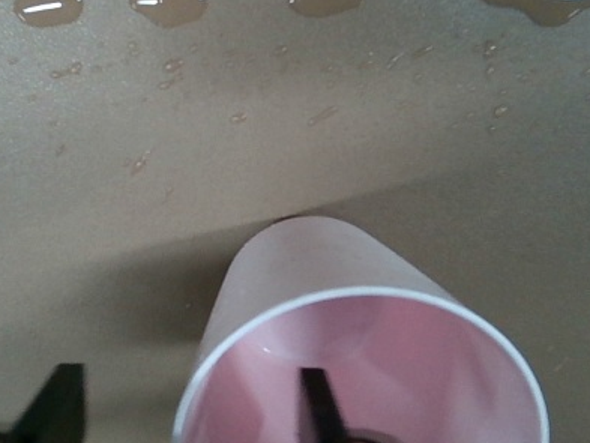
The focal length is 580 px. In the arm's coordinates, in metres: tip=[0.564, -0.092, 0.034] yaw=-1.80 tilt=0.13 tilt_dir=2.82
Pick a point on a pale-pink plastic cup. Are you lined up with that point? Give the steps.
Pale-pink plastic cup: at (314, 295)
Going straight down, the gripper lands at: (199, 344)
Offset right in the picture ≈ 0.029 m
Offset up in the picture ≈ 0.053 m
Picture right, in the arm's axes = (cos(yaw), sin(yaw)) = (cos(-1.80), sin(-1.80)) = (-0.227, -0.974)
Picture up, in the arm's axes = (-sin(yaw), cos(yaw)) = (0.974, -0.227)
Move = offset right × picture right + offset up × picture up = 0.029 × (-0.227, -0.974) + 0.053 × (0.974, -0.227) = (0.045, -0.040) m
Target = tip + move = (0.564, -0.092) + (0.045, -0.040) = (0.609, -0.132) m
Distance to move = √(0.045² + (-0.040)²) = 0.060 m
Lined up (within 0.02 m)? 0.060 ≥ 0.02, so no
